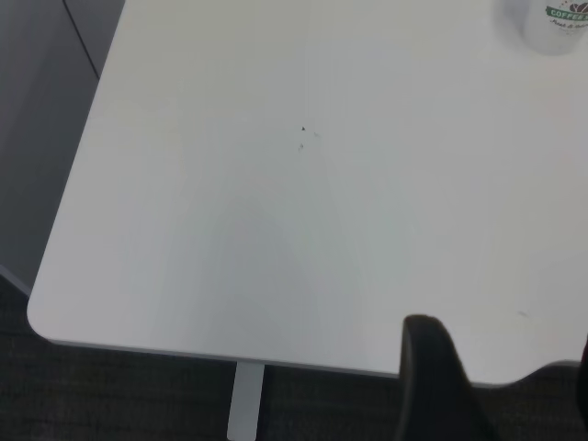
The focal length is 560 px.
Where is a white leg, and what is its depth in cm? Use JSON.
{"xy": [246, 405], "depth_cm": 121.2}
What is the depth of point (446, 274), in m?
0.50
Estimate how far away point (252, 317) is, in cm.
48.3
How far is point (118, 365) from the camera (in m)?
1.28
